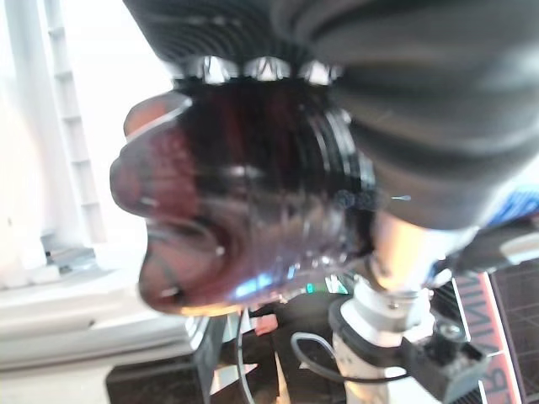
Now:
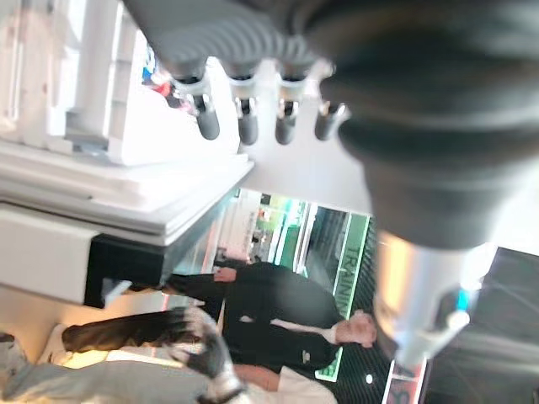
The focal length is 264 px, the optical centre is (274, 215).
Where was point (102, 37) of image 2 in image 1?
[51, 149]
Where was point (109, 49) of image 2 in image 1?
[62, 157]
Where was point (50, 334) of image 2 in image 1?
out of view
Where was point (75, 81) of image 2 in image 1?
[39, 203]
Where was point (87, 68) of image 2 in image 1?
[46, 185]
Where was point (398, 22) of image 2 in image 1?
on the gripper
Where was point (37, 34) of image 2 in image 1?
out of view
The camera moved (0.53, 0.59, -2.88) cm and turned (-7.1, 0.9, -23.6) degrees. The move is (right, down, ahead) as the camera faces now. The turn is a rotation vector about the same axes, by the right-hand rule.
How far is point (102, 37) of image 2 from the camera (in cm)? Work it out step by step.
In image 1: (51, 149)
Lens distortion: small
Corrected for the turn = (51, 149) rotated by (7.1, -0.9, 23.6) degrees = (85, 20)
Disparity in x = 85 − 102 = -17 px
Pixels from centre = 85 − 274 = -189 px
Depth = (focal length × move right − pixels from centre × move ahead) / disparity = (264 × 0.53 − (-189) × (-2.88)) / (-17) = (139.92 − 544.32) / (-17) = -404.4 / (-17) = 23.8 cm
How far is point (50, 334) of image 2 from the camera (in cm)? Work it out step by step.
In image 1: out of view, so can't triangulate
Depth ≈ 110.5 cm
